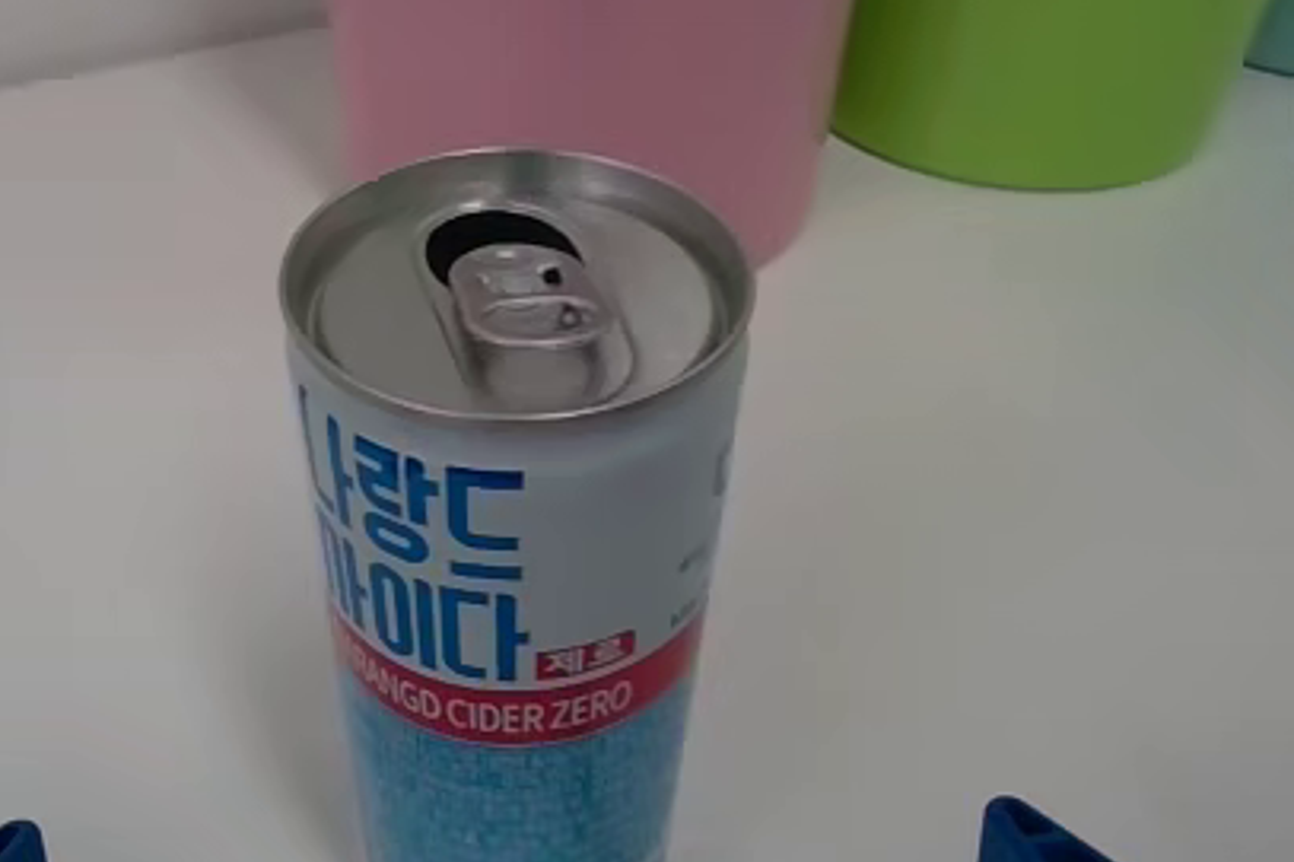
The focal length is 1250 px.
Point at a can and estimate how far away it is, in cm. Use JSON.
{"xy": [516, 434], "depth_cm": 12.1}
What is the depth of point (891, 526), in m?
0.289
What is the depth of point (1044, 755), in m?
0.238
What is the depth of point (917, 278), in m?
0.369
